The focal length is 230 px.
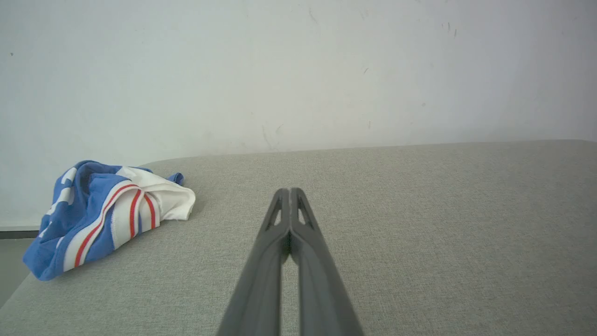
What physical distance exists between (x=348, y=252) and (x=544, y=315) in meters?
0.18

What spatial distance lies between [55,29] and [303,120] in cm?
55.4

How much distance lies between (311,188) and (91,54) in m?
0.55

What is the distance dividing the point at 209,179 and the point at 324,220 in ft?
0.69

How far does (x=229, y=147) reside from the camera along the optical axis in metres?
0.62

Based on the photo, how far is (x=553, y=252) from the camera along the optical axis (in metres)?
0.23

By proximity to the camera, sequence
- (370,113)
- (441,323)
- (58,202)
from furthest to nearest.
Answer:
(370,113) → (58,202) → (441,323)

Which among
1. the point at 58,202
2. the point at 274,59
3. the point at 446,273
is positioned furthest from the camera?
the point at 274,59

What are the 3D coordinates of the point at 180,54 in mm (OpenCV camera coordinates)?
(-248, -227, 482)

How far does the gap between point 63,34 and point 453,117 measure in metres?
0.90

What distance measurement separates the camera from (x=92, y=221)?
26.0 centimetres

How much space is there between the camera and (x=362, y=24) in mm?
461

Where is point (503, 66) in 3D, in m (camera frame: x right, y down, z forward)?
(0.476, -0.224, 0.515)

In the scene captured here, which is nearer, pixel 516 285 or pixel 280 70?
pixel 516 285

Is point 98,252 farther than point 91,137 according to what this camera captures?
No

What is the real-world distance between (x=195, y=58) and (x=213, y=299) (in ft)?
1.53

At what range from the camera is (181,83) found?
0.52 metres

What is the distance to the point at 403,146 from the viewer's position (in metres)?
0.47

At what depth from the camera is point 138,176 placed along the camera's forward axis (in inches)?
11.99

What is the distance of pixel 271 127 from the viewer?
0.59 meters

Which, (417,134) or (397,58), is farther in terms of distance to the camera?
(417,134)

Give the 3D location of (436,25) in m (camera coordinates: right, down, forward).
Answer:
(0.286, -0.283, 0.466)

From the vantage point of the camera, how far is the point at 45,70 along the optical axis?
480 millimetres
